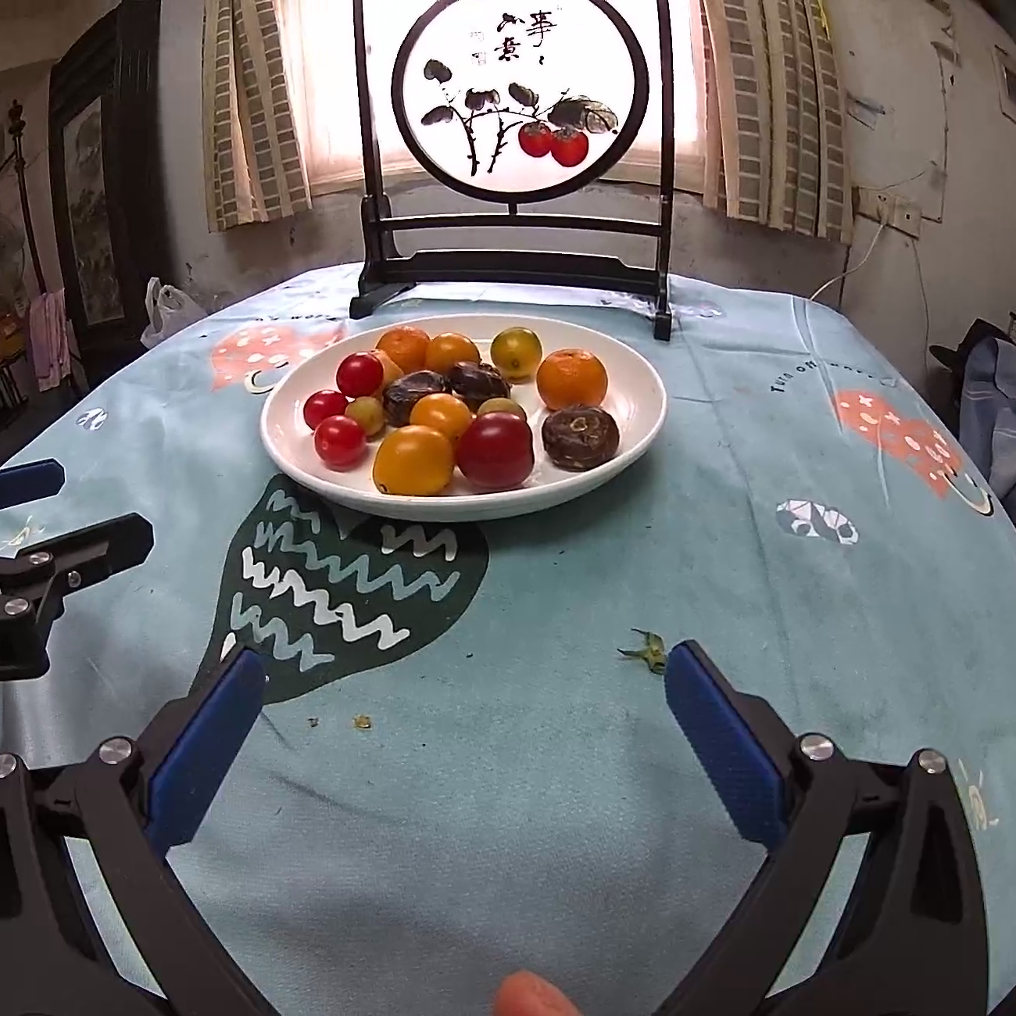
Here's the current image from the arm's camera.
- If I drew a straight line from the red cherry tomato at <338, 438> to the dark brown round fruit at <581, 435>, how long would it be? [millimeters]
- approximately 132 mm
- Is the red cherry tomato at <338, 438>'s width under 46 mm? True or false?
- true
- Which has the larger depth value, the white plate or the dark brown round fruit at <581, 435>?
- the white plate
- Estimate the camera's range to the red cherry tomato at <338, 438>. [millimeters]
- approximately 258 mm
